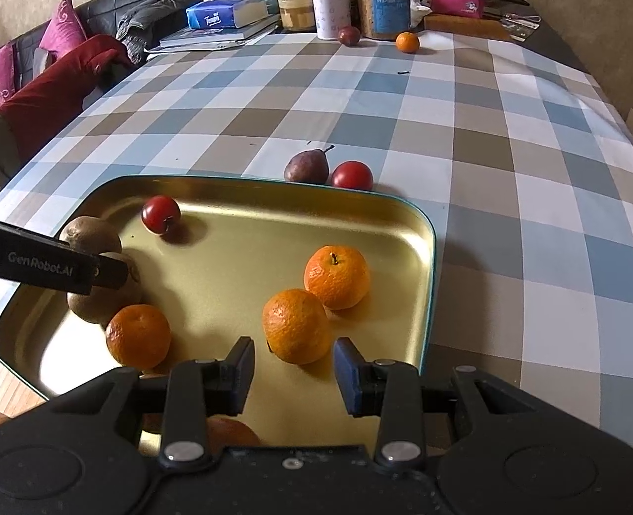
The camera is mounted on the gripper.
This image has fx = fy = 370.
i need the depth for the red tomato at x=160, y=214
[a] 28.5 cm
[b] 16.9 cm
Answer:
[a]
Of the dark fruit at x=348, y=35 and point x=590, y=177, which has the smaller depth?
[a] point x=590, y=177
[b] the dark fruit at x=348, y=35
Answer:
[a]
How far is the checked worktop at x=508, y=153 from where the picture was taken?
[a] 33.5 cm
[b] 63.7 cm
Answer:
[a]
Which one is deeper in the image, the small orange at x=407, y=42 or the purple pear-shaped fruit at x=306, y=166?
[a] the small orange
[b] the purple pear-shaped fruit
Answer:
[a]
What distance is the red fruit at x=351, y=174 from the camera at?
[a] 125.8 cm
[b] 28.7 cm
[c] 60.1 cm
Answer:
[b]
From the camera's point of view, is point x=46, y=41 more than 70 cm away?
[a] No
[b] Yes
Answer:
[b]
Roughly how far is the small orange at x=407, y=42 from the purple pear-shaped fruit at x=306, y=166 in the actual scene?
[a] 65.6 cm
[b] 115.8 cm
[c] 37.2 cm
[d] 204.3 cm
Answer:
[c]
